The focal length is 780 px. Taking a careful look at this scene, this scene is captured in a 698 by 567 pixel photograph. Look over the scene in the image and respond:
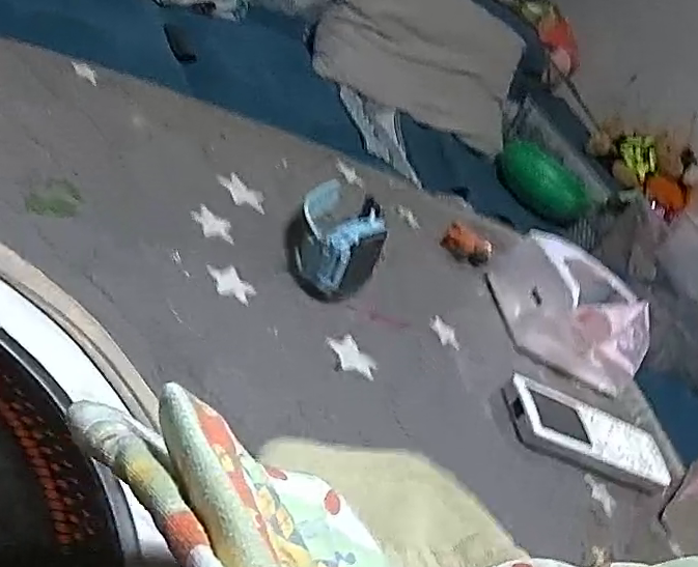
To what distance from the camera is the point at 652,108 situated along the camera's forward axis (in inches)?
87.55

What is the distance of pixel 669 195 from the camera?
1.983 m

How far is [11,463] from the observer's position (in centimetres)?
23.7

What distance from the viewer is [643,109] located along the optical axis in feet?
7.379

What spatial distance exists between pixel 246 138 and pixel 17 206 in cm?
21.3

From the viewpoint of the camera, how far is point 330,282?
413 mm

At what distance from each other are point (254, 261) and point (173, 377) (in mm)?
116

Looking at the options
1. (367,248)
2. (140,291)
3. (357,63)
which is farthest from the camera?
(357,63)

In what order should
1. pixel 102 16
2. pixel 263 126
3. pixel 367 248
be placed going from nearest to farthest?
pixel 367 248, pixel 263 126, pixel 102 16

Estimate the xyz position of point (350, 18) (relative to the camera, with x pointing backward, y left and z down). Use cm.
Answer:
(-196.1, -1.3, -70.6)

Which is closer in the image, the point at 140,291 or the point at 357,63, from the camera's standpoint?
the point at 140,291

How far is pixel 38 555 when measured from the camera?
218 millimetres

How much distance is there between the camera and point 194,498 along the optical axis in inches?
5.89

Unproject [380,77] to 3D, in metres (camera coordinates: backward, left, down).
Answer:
(-1.969, -0.086, -0.541)

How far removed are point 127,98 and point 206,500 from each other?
0.373m

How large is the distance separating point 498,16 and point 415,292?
74.86 inches

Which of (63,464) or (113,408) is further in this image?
(113,408)

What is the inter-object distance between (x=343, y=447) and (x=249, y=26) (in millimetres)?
1690

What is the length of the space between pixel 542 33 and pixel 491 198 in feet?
2.773

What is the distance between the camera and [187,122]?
1.601ft

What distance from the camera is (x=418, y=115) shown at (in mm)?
2002

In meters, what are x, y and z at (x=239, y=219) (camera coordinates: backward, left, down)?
(-0.434, 0.061, -0.037)

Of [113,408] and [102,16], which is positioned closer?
[113,408]
